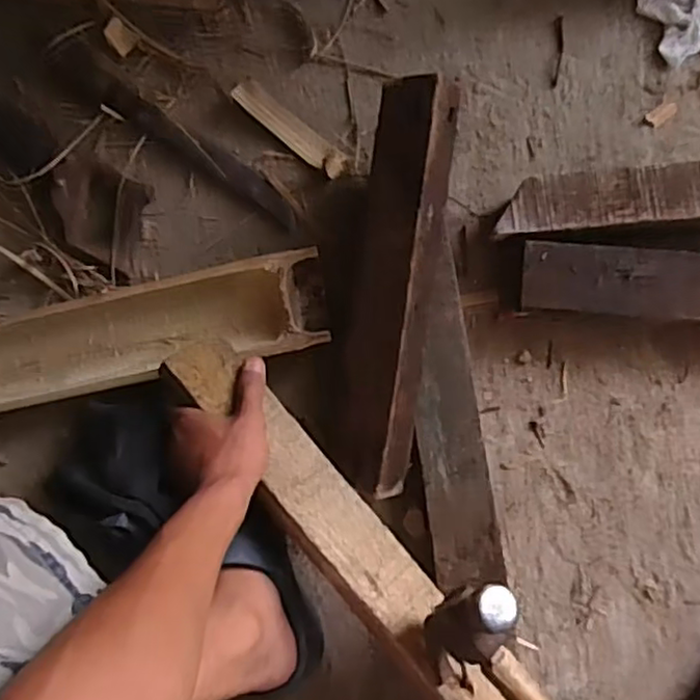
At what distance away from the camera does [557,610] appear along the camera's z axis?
624 mm

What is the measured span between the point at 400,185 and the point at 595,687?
47.4 centimetres

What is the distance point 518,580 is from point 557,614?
0.044m

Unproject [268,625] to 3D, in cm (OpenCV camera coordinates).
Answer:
(-6.5, 22.1, 55.1)

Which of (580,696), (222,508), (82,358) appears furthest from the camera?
(82,358)

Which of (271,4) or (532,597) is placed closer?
(532,597)

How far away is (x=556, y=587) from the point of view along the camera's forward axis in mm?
628

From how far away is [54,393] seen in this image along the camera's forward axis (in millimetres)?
677

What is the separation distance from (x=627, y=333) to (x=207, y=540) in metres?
0.429

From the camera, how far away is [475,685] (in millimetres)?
539

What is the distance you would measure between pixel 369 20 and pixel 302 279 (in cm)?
29.2

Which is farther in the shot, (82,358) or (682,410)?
(82,358)

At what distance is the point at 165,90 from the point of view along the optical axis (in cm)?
74.0

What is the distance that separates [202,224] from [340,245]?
0.160 meters

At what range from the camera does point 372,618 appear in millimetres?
547

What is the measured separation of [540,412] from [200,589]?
365 mm

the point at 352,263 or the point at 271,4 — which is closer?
the point at 352,263

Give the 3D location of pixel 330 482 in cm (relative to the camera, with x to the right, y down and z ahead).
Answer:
(-1.6, 11.1, 57.5)

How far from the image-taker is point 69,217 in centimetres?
71.8

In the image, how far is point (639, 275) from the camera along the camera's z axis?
608 mm

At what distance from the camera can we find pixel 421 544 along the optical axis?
2.116 feet

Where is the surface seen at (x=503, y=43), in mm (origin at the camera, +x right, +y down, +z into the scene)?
(158, -316, 707)

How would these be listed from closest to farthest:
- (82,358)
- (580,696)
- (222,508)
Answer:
(222,508) → (580,696) → (82,358)
